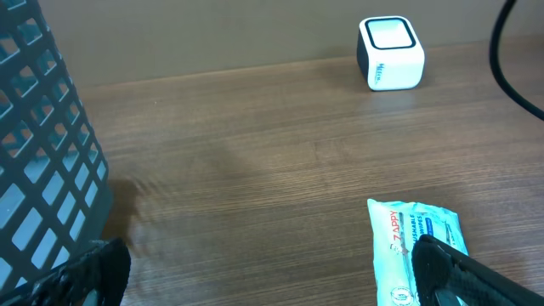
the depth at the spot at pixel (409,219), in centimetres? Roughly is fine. 24 cm
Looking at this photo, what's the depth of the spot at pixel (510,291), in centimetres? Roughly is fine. 6 cm
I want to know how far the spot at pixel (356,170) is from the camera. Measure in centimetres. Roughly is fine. 33 cm
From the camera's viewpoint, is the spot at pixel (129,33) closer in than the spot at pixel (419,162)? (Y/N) N
